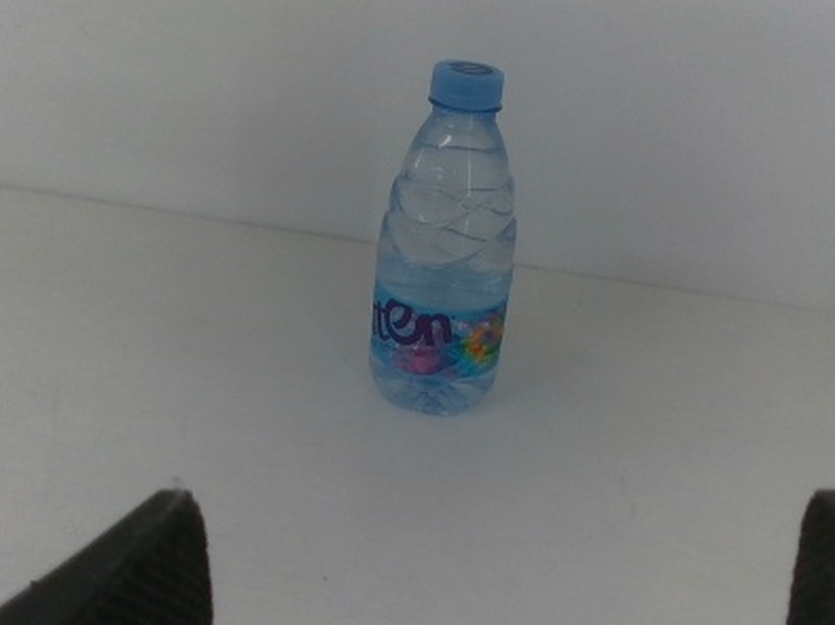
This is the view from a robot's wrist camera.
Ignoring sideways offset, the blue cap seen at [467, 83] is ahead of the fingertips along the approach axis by 31 cm.
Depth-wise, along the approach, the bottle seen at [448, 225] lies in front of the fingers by 31 cm.
